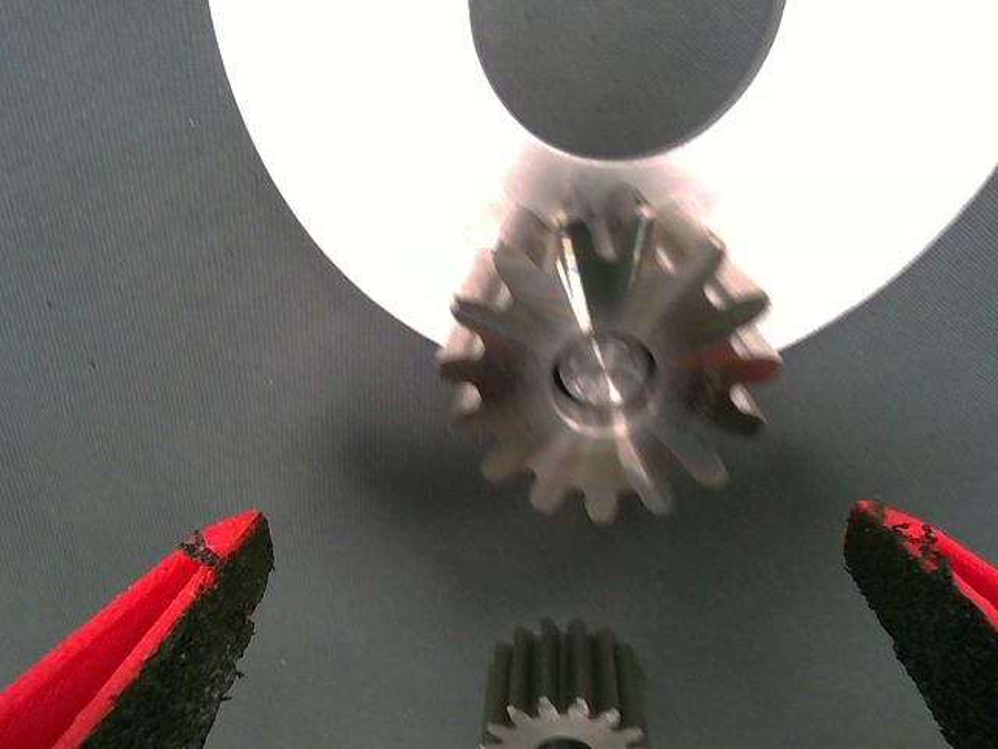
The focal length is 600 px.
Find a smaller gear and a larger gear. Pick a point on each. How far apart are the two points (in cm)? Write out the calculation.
Smaller gear: at (565, 695), depth ~ 15.1 cm
Larger gear: at (607, 384), depth ~ 9.6 cm
Gap in the image plane ~ 8.1 cm
Depth gap = 15.1 - 9.6 = 5.5 cm
Straight-line distance = sqrt(gap in the image plane**2 + depth gap**2) = sqrt(8.1**2 + 5.5**2) = 9.8 cm
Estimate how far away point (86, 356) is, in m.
0.132
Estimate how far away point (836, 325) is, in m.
0.117
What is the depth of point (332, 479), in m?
0.150
